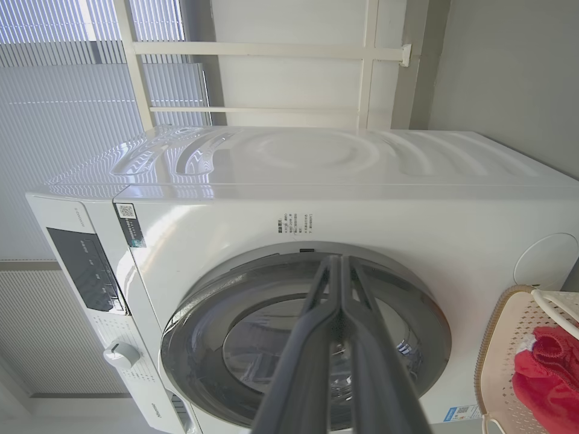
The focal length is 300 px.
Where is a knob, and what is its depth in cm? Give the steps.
Location: (120, 354)
Edge pixels: (110, 344), (132, 366)
Span in pixels = sqrt((132 - 110)^2 + (366 - 344)^2) = 31 px
True span ≈ 5.4 cm
Depth = focal length * true span / span in pixels = 300 * 5.4 / 31 = 52.3 cm
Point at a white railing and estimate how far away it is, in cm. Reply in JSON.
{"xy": [367, 53], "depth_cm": 93.9}
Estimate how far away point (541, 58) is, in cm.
52.1
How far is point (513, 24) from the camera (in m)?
0.58
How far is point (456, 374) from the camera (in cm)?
56.9
